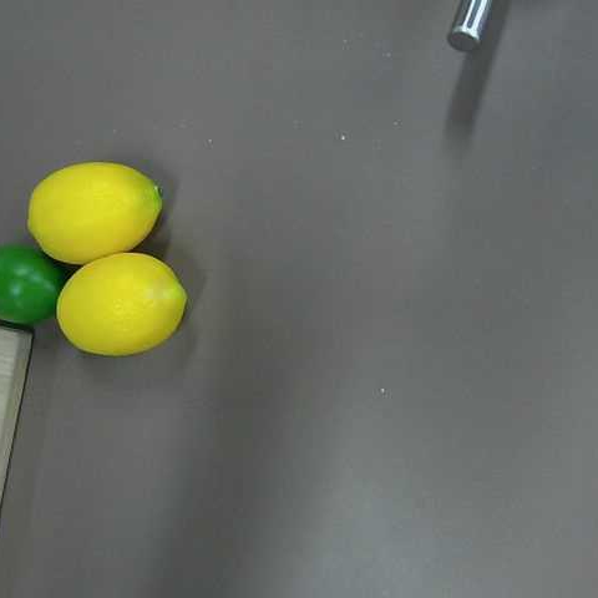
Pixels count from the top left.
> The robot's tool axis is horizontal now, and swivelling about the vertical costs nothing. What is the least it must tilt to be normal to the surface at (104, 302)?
about 84 deg
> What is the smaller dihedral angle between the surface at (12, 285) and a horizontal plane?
about 10 deg
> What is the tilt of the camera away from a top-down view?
about 14 deg
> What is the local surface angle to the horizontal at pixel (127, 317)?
about 24 deg
